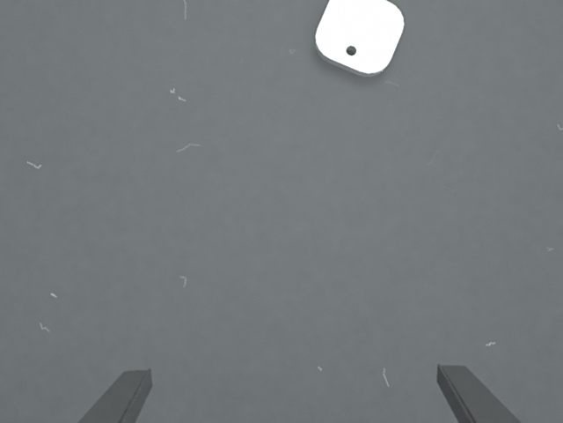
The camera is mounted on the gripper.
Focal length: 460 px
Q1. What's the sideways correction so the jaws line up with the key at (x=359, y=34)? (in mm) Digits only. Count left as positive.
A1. -23

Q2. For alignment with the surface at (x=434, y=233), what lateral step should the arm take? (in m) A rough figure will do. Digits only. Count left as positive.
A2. -0.05

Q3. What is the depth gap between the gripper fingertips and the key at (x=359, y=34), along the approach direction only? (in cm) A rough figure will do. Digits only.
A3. 6

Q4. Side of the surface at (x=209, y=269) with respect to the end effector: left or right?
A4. left

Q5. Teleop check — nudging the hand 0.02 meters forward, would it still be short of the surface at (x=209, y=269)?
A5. yep

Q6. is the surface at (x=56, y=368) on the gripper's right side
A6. nope

